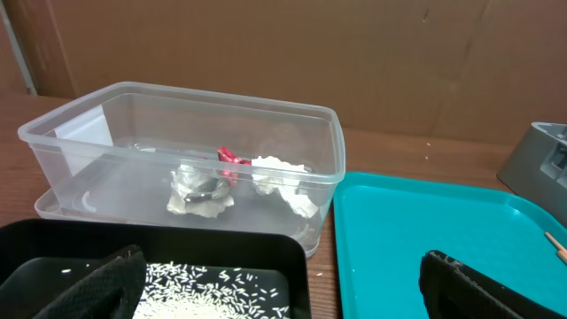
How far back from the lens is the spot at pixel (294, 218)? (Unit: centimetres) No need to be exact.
~28 centimetres

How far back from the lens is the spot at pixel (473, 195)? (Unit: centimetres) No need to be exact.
~43 centimetres

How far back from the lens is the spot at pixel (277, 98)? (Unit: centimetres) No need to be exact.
~60 centimetres

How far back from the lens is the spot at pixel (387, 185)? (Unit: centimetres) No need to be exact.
~43 centimetres

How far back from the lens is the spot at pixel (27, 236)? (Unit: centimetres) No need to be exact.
~25 centimetres

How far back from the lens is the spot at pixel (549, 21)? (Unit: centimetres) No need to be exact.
~50 centimetres

